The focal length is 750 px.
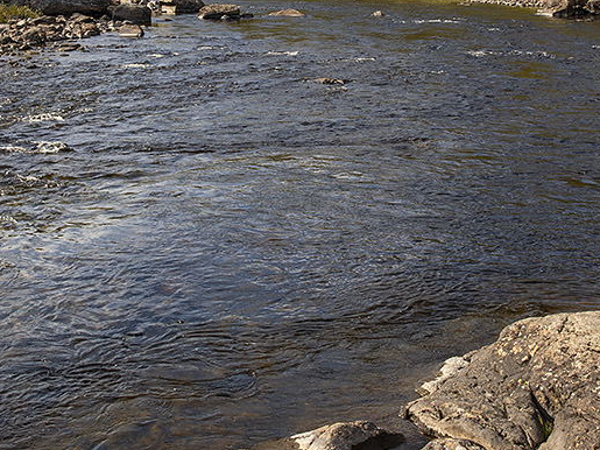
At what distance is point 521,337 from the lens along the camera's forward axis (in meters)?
10.6

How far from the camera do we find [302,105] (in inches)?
1167

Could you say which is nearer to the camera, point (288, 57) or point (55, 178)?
point (55, 178)

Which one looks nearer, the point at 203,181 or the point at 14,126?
the point at 203,181

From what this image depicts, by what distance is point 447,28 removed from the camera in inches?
2229

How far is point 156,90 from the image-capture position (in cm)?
3314

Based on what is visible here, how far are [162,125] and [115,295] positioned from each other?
46.0 ft

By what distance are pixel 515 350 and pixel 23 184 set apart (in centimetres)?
1396

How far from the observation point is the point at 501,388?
32.6 feet

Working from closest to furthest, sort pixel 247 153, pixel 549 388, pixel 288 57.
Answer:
1. pixel 549 388
2. pixel 247 153
3. pixel 288 57

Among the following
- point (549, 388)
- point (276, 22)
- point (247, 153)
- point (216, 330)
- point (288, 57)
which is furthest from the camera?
point (276, 22)

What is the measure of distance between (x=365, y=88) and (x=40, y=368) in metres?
24.2

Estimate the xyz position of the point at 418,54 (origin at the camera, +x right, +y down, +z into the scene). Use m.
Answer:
(6.91, -10.04, 43.22)

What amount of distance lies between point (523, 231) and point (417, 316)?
484cm

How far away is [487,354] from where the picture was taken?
1079cm

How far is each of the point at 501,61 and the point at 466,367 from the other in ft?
107

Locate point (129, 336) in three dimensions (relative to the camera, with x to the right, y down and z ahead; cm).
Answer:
(-270, 169, 1227)

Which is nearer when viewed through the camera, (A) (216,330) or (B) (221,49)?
(A) (216,330)

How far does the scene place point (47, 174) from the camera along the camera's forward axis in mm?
20665

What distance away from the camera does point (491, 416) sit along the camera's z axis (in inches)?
371

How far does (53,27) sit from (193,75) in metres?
24.1

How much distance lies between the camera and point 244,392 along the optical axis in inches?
423

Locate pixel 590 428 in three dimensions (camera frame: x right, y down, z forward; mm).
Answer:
(3111, 2121, 8659)
